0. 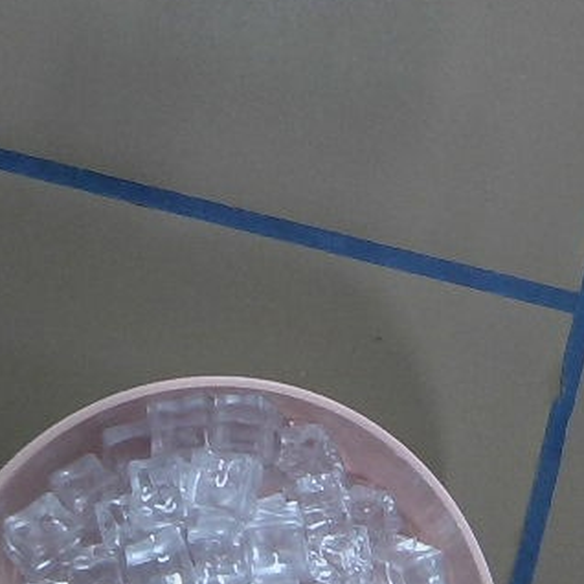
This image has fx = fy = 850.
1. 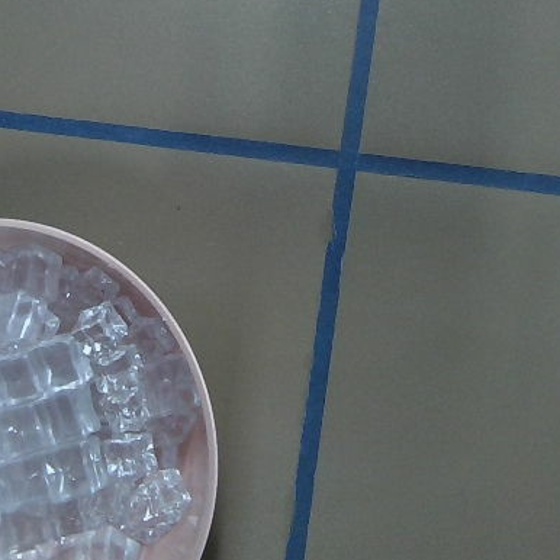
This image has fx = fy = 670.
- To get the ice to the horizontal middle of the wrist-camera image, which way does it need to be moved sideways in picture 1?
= right
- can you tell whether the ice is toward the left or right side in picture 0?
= left
